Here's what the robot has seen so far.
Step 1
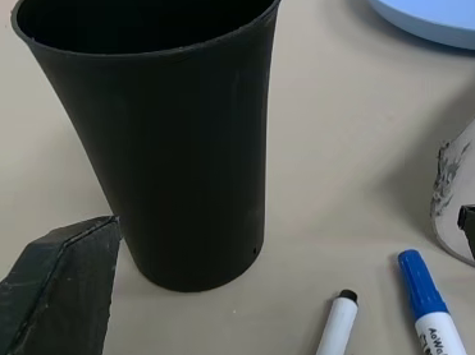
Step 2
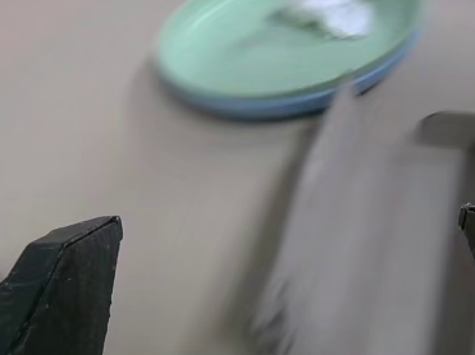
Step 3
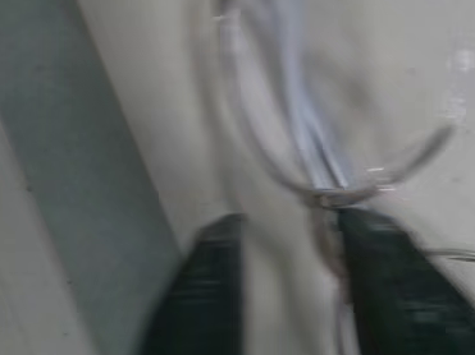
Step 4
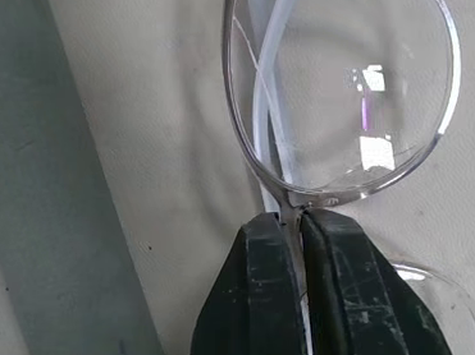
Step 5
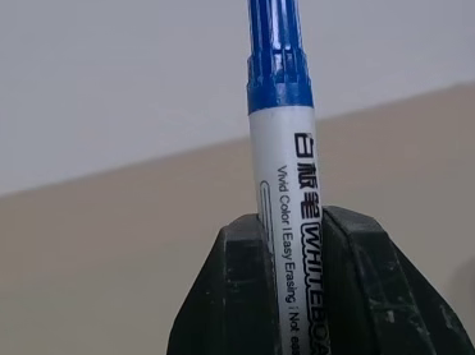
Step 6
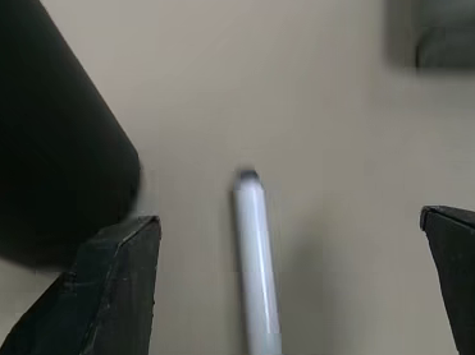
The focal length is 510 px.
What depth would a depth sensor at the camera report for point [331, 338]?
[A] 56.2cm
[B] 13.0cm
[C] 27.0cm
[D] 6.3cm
[B] 13.0cm
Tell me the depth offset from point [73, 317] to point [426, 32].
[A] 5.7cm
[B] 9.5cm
[B] 9.5cm
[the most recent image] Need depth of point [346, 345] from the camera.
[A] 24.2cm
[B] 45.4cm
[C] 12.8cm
[C] 12.8cm
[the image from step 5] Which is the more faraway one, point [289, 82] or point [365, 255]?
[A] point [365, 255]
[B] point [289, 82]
[B] point [289, 82]
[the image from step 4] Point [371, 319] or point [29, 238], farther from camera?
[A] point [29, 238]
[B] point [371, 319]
[A] point [29, 238]
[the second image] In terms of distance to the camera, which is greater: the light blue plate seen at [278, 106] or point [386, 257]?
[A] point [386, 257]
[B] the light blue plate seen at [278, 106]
[B] the light blue plate seen at [278, 106]
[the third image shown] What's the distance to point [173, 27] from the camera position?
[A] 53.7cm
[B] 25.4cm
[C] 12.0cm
[C] 12.0cm
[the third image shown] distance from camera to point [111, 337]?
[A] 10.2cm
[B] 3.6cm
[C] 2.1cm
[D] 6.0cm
[A] 10.2cm
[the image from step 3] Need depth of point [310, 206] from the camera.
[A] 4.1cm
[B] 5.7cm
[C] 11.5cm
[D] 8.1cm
[C] 11.5cm
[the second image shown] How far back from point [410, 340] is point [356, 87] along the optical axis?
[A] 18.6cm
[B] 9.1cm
[B] 9.1cm
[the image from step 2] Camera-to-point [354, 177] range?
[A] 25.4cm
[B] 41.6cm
[A] 25.4cm
